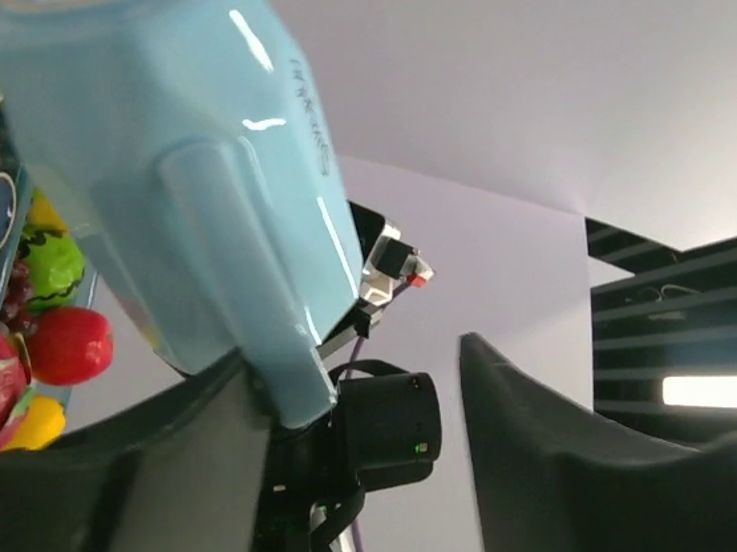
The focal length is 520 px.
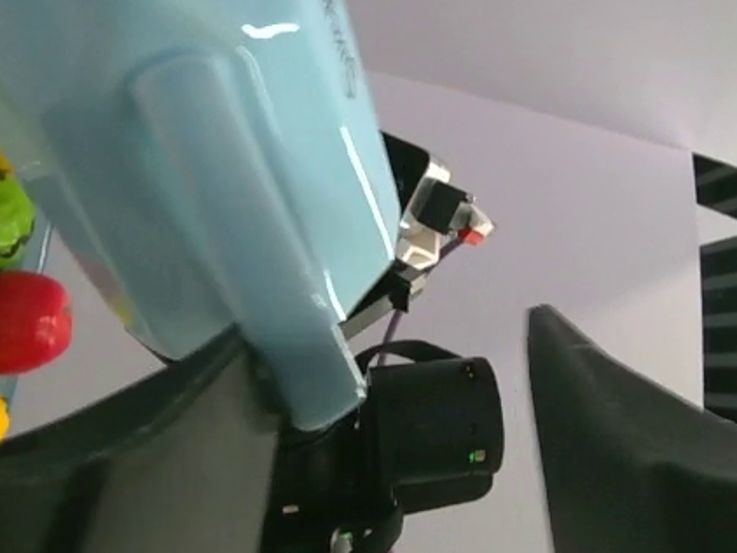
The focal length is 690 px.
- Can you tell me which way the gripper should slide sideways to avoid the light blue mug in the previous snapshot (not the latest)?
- Right
